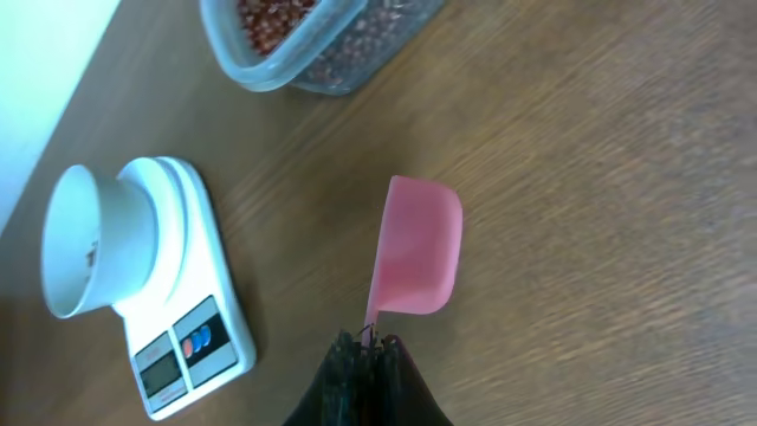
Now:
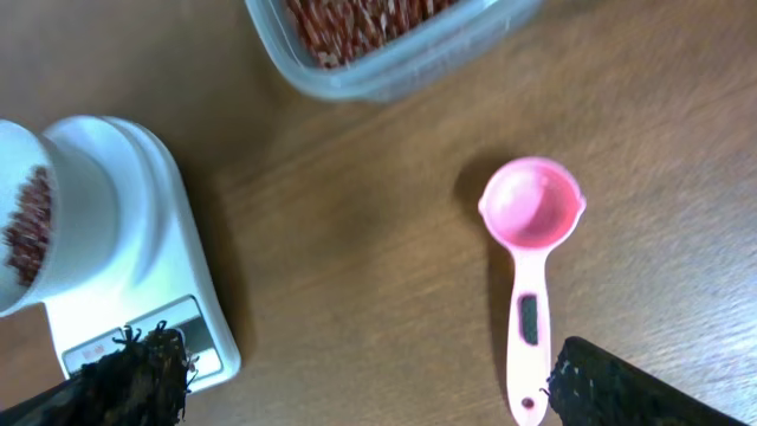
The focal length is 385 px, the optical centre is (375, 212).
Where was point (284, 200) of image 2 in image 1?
[281, 201]
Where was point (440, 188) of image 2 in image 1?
[404, 162]
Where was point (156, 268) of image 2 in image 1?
[186, 273]
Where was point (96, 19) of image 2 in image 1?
[156, 86]
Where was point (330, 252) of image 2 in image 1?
[318, 242]
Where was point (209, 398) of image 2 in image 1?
[237, 392]
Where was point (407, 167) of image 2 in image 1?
[374, 148]
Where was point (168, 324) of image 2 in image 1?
[198, 323]
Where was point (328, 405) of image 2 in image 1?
hidden
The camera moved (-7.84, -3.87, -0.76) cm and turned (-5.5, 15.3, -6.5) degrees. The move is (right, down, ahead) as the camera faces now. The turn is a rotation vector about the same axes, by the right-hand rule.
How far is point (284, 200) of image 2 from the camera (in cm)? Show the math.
Same point in image 1: (281, 201)
Lens distortion: small
Without the rotation = (281, 201) rotated by (5.5, -15.3, 6.5) degrees = (164, 142)
Disparity in x = 164 - 284 = -120 px
Pixels from centre = 164 - 375 = -211 px
Depth = (focal length * move right - pixels from centre * move ahead) / disparity = (385 * (-7.84) - (-211) * (-0.76)) / (-120) = (-3018.4 - 160.36) / (-120) = -3178.76 / (-120) = 26.5 cm
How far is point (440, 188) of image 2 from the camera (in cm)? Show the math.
Same point in image 1: (404, 162)
Lens distortion: small
Without the rotation = (404, 162) rotated by (5.5, -15.3, 6.5) degrees = (308, 120)
Disparity in x = 308 - 440 = -132 px
Pixels from centre = 308 - 375 = -67 px
Depth = (focal length * move right - pixels from centre * move ahead) / disparity = (385 * (-7.84) - (-67) * (-0.76)) / (-132) = (-3018.4 - 50.92) / (-132) = -3069.32 / (-132) = 23.3 cm
